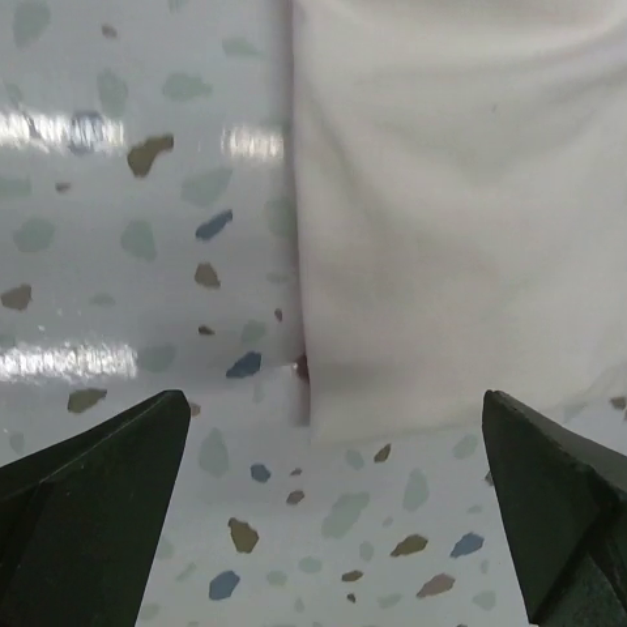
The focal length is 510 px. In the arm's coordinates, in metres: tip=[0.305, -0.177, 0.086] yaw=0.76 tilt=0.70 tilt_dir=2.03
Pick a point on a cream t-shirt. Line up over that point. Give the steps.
Cream t-shirt: pixel (508, 195)
Spot straight below the gripper: (299, 347)
Error right in the image ≈ 0.093 m
Error up in the image ≈ 0.065 m
Image right, in the arm's axes = (cos(yaw), sin(yaw)) = (cos(0.76), sin(0.76)) = (0.725, 0.689)
Image up, in the arm's axes = (-sin(yaw), cos(yaw)) = (-0.689, 0.725)
Move = error right · image right + error up · image up = 0.093 · (0.725, 0.689) + 0.065 · (-0.689, 0.725) = (0.023, 0.111) m
Goal = tip + move = (0.305, -0.177) + (0.023, 0.111) = (0.328, -0.066) m
Distance to move = √(0.023² + 0.111²) = 0.113 m
Already lined up (within 0.02 m)? 0.113 ≥ 0.02, so no
